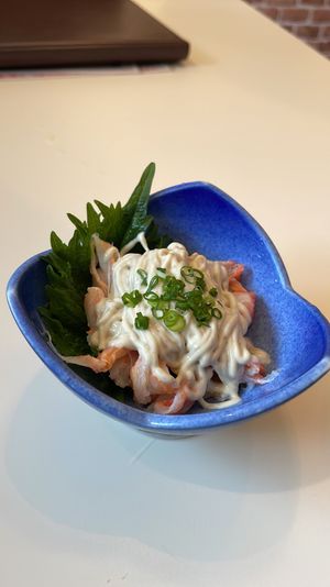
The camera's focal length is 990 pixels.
What distance is the green garnish @ (77, 262) from the camera at? (in centimeters) Round it. Spell it out.
Answer:
Forty centimetres
From the camera, how far is the seafood salad @ (150, 311)? (in centimeters) Round it. Spell it out.
Answer:
Thirty-seven centimetres
Estimate the camera's range to the white mayonnaise dressing. (in centimeters) Round it. Spell it out.
Answer:
Thirty-seven centimetres
How much distance separates the camera from the surface at (257, 367)? (in centimeters) Round it. Spell it out.
Answer:
Thirty-seven centimetres
the camera and the surface at (136, 235) less than 80 centimetres apart? Yes or no?
Answer:
Yes
Judging from the image, how far is the seafood salad @ (150, 311) from the white mayonnaise dressing @ (186, 347)? (in centimeters) Round it. Spell it out.
Answer:
Two centimetres
Looking at this photo, what's the depth of the surface at (25, 427)? (in centimeters) Round it. Spell it out.
Answer:
Thirty-eight centimetres
Work out how far the surface at (249, 292) is from the camera's viewpoint. (in centimeters) Round it. Spell it out.
Answer:
Forty-one centimetres
